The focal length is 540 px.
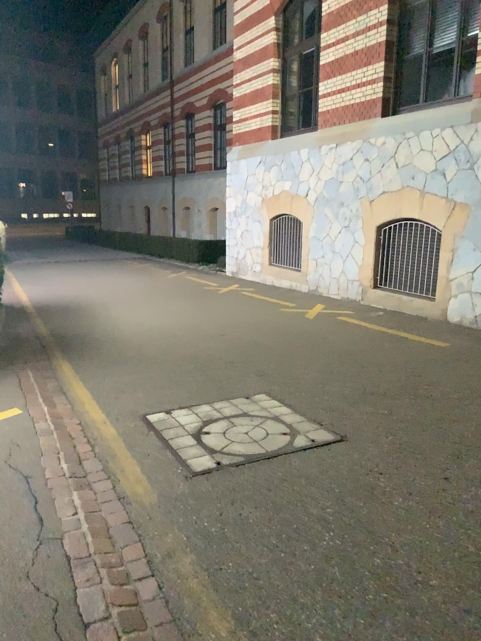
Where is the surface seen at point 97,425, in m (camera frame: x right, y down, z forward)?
(-1.02, 0.81, 3.87)

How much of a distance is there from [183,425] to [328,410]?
3.64 feet

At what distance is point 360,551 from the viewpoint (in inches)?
95.0

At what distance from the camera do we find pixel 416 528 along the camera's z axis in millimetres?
2572

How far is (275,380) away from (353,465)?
1.62 m

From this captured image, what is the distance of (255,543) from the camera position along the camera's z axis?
8.14 ft

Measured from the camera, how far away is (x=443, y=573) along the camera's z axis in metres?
2.26

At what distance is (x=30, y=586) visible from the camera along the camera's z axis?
7.14ft

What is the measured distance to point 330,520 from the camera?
265cm

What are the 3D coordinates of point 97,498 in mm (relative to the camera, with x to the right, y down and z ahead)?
(-752, 981, 2842)

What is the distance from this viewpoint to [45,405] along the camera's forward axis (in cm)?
422

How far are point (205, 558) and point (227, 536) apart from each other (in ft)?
0.63

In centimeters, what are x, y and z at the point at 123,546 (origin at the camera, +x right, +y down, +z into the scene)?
(-53, 106, 244)

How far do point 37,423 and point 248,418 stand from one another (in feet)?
4.97

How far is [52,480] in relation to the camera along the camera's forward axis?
3008mm

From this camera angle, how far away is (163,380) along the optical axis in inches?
188

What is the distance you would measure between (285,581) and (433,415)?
7.10ft
